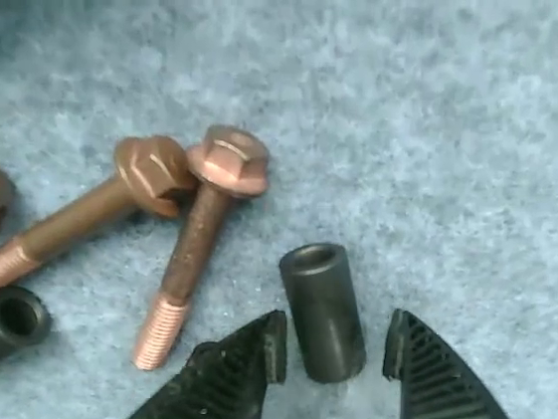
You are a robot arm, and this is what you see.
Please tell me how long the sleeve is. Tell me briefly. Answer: About 0.036 meters.
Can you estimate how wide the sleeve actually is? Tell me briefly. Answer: Around 0.016 meters across.
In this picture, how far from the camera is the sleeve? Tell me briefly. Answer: 0.108 meters, roughly.
